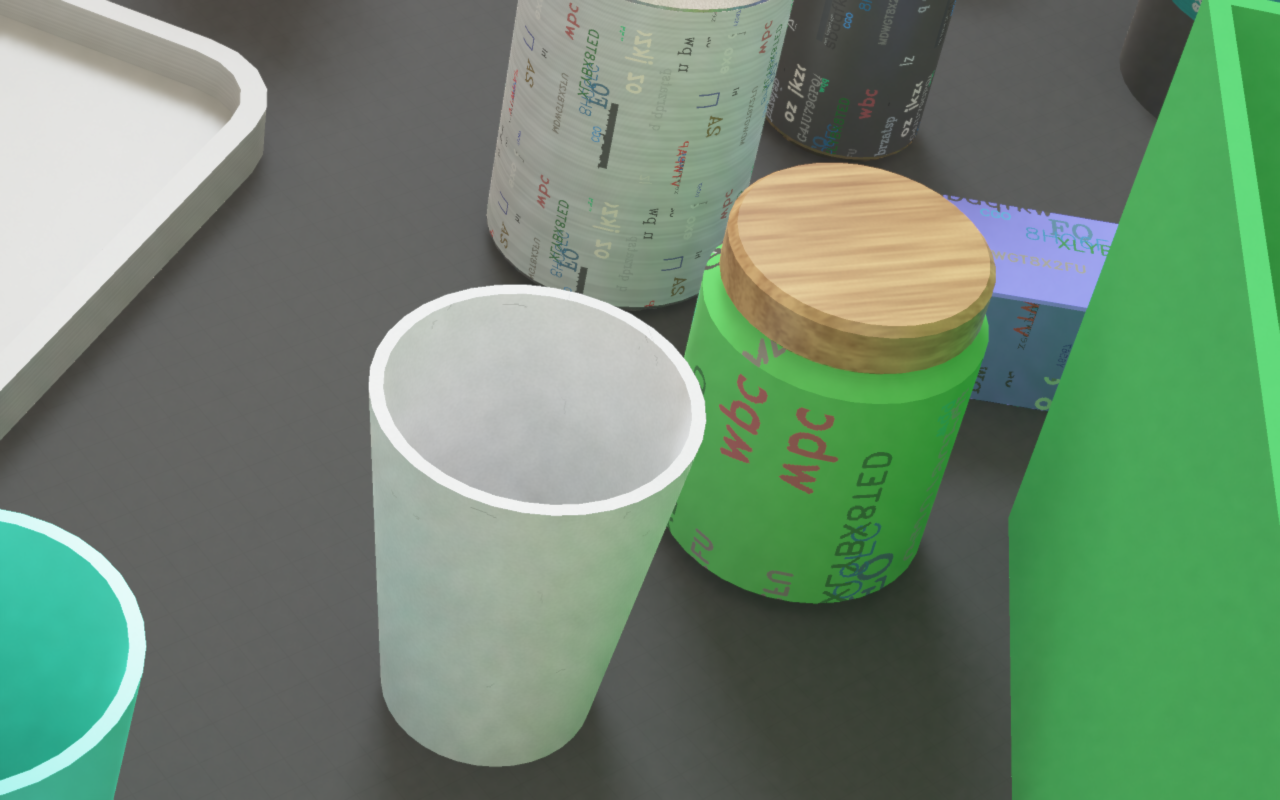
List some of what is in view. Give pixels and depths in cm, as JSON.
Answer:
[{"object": "cup", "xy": [504, 572], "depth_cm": 50.1}]

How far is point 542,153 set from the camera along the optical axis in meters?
0.657

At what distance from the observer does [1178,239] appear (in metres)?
0.517

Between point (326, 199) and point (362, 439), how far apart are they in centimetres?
10.2

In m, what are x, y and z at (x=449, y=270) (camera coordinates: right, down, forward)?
(-0.055, -0.037, 0.688)

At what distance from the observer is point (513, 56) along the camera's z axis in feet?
2.165

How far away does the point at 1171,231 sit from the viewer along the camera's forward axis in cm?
52.5

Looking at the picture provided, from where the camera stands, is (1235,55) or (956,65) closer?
(1235,55)

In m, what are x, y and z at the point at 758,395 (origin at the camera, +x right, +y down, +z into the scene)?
(0.028, -0.001, 0.567)

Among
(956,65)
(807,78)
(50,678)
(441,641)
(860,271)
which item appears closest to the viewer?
(50,678)

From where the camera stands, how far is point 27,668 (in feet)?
1.602

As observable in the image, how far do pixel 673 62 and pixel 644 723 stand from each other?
0.571ft

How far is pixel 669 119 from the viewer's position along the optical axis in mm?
638

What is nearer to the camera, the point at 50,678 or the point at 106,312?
the point at 50,678

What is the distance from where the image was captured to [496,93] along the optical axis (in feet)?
2.484

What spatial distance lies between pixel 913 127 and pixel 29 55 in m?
0.276

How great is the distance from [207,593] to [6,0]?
0.246 metres

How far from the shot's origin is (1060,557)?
57.4 centimetres
